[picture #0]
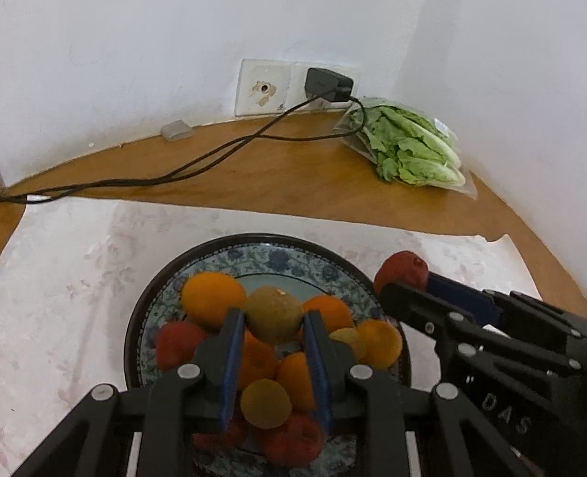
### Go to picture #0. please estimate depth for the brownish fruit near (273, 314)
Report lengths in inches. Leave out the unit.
4.6

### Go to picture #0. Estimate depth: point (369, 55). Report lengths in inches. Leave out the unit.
18.2

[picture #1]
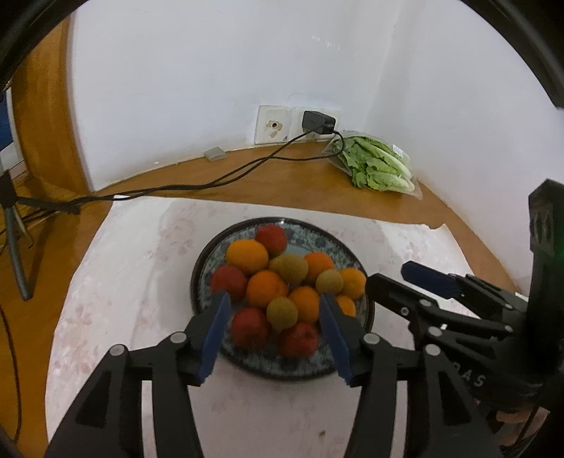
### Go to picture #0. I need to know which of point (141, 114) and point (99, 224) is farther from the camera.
point (141, 114)

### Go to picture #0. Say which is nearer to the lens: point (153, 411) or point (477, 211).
point (153, 411)

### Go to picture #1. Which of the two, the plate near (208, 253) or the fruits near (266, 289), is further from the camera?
plate

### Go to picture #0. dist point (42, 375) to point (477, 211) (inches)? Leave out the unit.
21.9

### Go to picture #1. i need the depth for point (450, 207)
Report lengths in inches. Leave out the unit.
18.4

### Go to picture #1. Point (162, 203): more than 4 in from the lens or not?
yes

